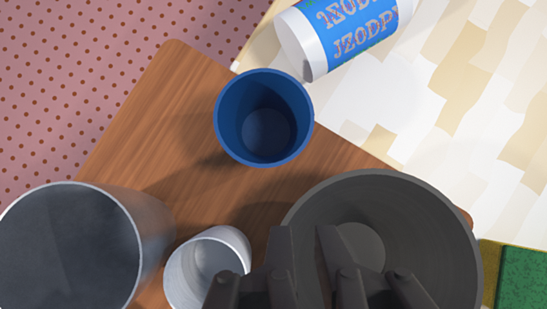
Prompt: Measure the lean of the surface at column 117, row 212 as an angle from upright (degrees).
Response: around 90 degrees

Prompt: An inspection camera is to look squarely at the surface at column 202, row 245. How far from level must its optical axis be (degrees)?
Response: around 90 degrees

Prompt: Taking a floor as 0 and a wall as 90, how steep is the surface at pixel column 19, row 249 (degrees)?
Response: around 87 degrees

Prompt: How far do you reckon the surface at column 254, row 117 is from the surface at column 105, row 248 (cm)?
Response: around 18.1cm

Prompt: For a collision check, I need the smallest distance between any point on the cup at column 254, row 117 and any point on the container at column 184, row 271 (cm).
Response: around 5.5cm

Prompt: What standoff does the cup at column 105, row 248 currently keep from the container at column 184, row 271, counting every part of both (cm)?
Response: around 0.5cm

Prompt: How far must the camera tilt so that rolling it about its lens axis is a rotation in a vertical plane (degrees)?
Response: around 86 degrees

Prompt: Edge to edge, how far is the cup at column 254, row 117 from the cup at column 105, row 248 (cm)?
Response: around 6.7cm

